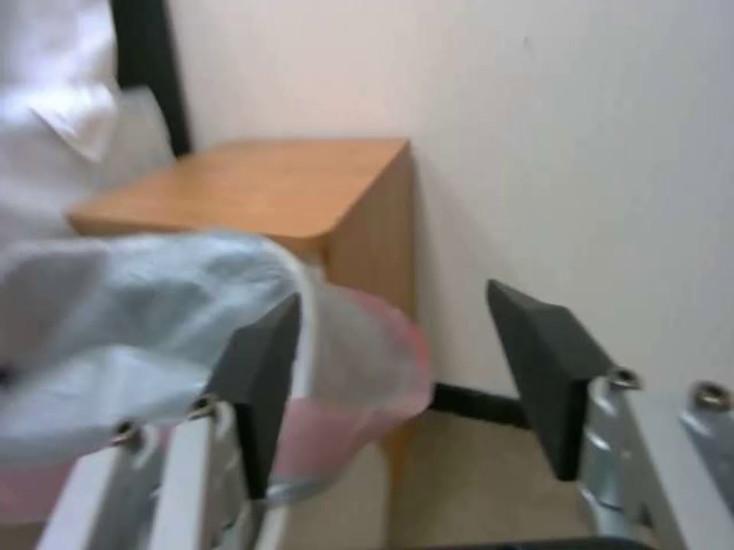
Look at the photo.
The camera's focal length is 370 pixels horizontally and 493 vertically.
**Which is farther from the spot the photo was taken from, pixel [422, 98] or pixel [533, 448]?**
pixel [533, 448]

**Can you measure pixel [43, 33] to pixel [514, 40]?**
roughly 71.4cm

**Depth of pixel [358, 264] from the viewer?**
roughly 43.7cm

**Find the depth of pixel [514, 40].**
roughly 53.4cm

